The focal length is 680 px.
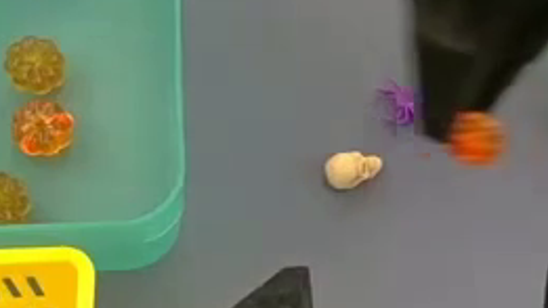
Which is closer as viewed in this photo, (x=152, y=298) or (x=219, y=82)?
(x=152, y=298)

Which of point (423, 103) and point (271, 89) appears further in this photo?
point (271, 89)

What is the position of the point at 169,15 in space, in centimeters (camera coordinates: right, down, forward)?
(-4.7, -6.4, 32.9)

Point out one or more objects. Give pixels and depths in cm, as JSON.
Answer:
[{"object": "pale skull", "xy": [353, 168], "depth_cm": 28.1}]

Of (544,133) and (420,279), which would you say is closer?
(420,279)

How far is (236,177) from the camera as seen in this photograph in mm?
292

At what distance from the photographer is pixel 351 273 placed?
0.272 m

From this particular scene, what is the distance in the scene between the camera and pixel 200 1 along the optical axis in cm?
33.4

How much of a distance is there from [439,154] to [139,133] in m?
0.130

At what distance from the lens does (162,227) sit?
230 mm

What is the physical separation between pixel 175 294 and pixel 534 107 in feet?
0.602

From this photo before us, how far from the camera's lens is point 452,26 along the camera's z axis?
21.0cm

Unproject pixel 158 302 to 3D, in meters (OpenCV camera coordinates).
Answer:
(-0.044, 0.057, 0.266)

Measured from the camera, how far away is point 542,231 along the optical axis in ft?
0.927

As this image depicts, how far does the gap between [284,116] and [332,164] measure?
0.121ft

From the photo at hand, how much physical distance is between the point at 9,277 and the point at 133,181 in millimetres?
78

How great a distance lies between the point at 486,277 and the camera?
0.272m

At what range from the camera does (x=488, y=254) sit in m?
0.277
